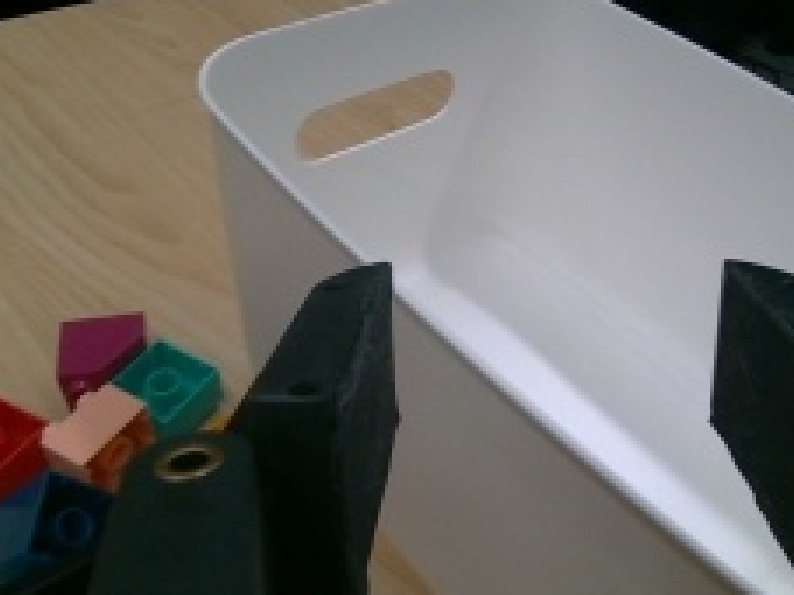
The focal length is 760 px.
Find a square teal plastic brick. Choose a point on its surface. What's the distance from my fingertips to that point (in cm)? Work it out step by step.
Where the fingertips would meet: pixel (552, 310), depth ≈ 11.2 cm
Square teal plastic brick: pixel (166, 379), depth ≈ 30.9 cm
Forward = object depth − fingertip depth = 30.9 − 11.2 = 19.7 cm
Right of the fingertips ≈ -14.1 cm
Down from the fingertips ≈ 4.0 cm
Straight-line distance = √(forward² + right² + down²) = √(19.7² + (-14.1)² + 4.0²) = 24.6 cm
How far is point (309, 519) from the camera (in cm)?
7.1
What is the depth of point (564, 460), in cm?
16.1
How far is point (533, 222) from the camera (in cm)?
40.0
